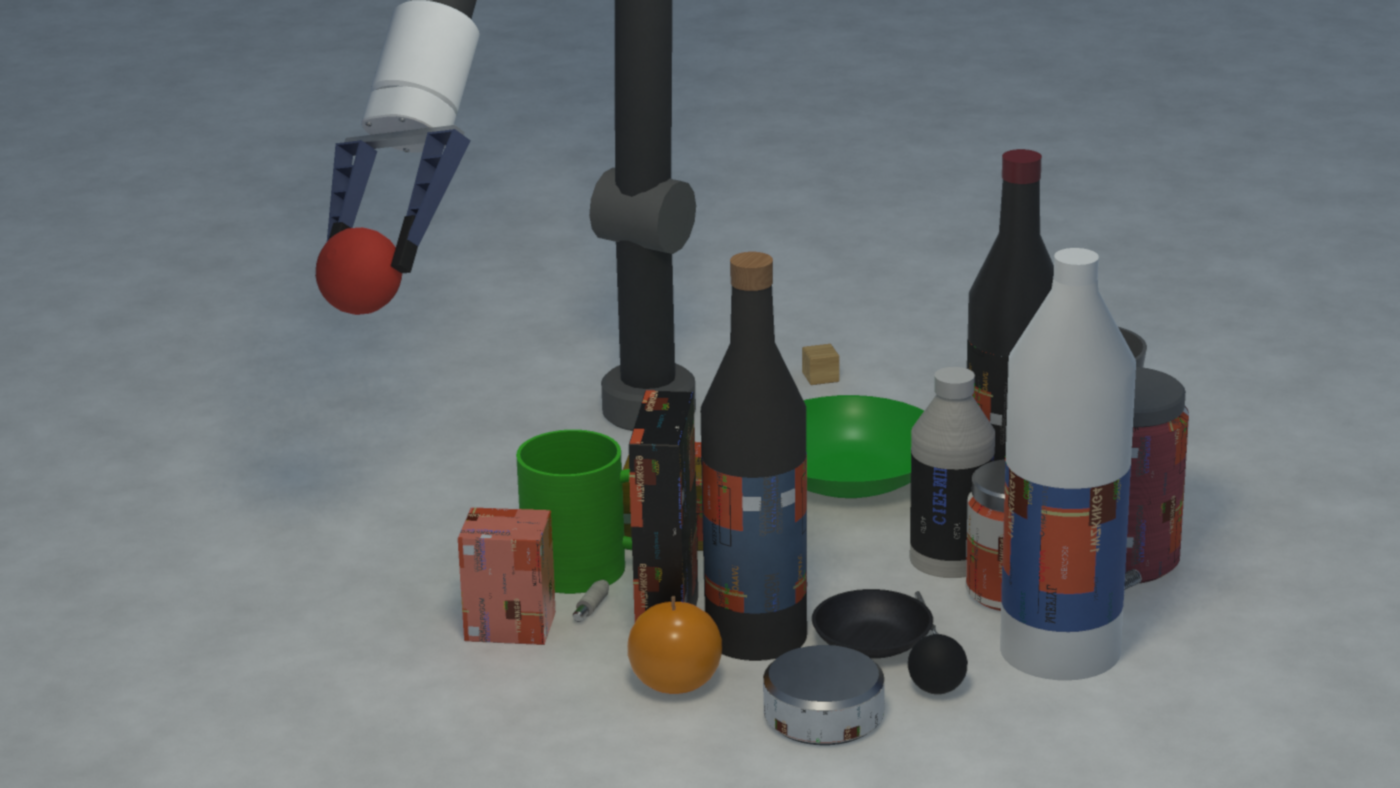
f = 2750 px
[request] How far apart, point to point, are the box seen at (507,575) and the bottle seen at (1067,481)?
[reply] 0.42m.
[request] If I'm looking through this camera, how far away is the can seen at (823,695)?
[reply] 1.90m.
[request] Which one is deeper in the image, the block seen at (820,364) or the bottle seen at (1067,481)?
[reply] The block.
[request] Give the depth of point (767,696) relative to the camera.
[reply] 1.92m.
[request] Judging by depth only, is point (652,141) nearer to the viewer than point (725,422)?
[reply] No.
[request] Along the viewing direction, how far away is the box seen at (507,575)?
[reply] 2.02m.
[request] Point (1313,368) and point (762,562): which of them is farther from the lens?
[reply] Point (1313,368).
